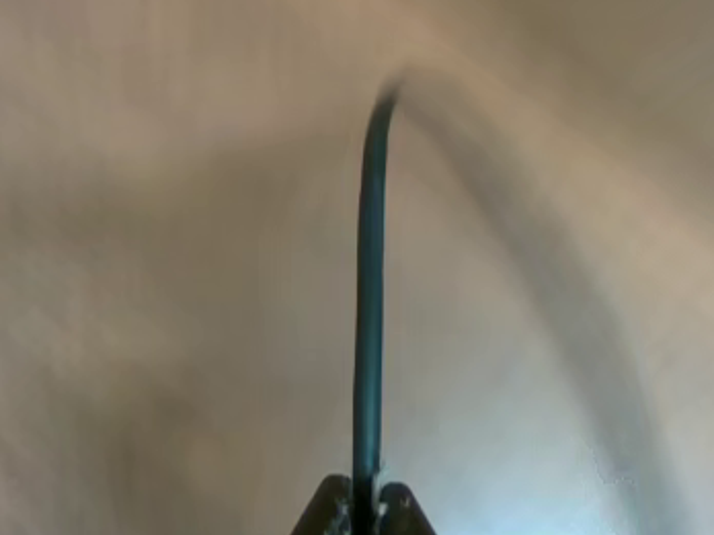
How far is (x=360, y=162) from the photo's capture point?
8.40 inches

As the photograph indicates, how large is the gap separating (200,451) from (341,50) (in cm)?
13.5

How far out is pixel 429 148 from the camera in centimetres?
21.7

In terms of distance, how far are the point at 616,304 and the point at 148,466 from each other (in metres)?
0.148

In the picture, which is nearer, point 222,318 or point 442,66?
point 222,318

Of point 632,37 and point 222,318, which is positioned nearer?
point 222,318

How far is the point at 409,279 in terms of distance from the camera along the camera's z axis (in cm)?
20.4

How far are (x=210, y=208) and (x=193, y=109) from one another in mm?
34

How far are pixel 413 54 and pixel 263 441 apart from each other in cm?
13.5

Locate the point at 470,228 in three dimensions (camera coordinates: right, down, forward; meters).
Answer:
(0.036, -0.012, 0.211)

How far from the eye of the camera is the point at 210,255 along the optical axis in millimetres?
201

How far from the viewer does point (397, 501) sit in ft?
0.273

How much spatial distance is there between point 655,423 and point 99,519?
162 mm

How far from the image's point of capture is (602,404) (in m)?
0.199

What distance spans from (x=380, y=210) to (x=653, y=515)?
0.401 feet

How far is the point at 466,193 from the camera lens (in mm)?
214

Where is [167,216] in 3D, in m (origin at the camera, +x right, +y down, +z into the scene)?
(-0.057, -0.015, 0.203)

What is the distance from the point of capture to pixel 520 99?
22.5cm

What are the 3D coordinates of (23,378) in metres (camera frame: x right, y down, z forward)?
(-0.093, 0.031, 0.187)

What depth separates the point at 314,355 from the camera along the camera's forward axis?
0.642 feet

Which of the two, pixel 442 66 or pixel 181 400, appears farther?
pixel 442 66
